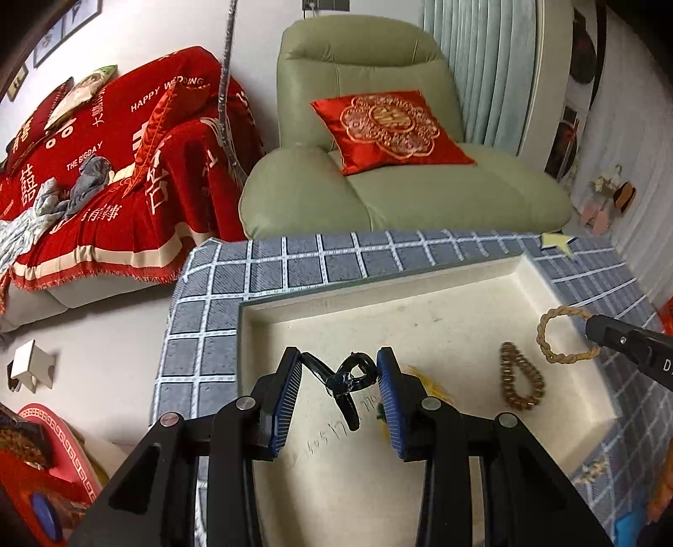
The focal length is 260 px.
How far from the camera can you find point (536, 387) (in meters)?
0.16

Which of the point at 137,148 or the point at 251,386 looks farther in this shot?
the point at 137,148

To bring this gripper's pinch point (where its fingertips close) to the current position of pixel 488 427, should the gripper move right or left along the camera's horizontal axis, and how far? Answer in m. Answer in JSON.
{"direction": "right", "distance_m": 0.049}

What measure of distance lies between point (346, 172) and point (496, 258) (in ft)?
1.73

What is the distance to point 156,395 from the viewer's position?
162 mm

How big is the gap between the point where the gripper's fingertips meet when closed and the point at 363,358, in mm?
13

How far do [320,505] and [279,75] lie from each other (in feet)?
3.80

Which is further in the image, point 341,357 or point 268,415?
point 341,357

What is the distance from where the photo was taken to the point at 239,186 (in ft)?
1.99

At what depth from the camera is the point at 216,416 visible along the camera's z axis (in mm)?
69

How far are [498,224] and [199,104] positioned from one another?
1001 millimetres

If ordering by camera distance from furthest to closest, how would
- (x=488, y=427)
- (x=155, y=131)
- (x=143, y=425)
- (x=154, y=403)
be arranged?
(x=143, y=425)
(x=155, y=131)
(x=154, y=403)
(x=488, y=427)

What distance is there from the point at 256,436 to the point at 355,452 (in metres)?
0.11

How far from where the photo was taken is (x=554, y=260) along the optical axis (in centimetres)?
27.6

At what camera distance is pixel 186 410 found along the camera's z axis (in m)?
0.16

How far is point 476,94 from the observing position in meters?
0.79

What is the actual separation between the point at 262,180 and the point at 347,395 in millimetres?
520

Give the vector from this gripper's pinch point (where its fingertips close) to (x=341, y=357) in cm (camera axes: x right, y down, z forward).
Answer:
(0.2, 1.9, 6.4)

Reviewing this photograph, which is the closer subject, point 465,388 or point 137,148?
point 465,388

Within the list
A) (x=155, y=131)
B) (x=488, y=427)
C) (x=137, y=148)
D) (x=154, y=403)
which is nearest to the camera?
(x=488, y=427)

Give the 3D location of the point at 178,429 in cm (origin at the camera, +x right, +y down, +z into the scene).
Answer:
(-5.0, 4.4, 6.0)

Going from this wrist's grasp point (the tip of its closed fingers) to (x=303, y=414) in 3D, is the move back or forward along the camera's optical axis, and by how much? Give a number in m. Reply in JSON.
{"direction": "forward", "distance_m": 0.035}

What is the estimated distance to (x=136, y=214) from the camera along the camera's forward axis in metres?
0.56

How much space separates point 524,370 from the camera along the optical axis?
17.2cm

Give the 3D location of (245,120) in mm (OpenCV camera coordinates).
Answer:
(-430, -764, 951)

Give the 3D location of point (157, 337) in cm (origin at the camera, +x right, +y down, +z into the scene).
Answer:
(-70.6, 19.3, 81.5)

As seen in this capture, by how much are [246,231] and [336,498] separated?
1.416 ft
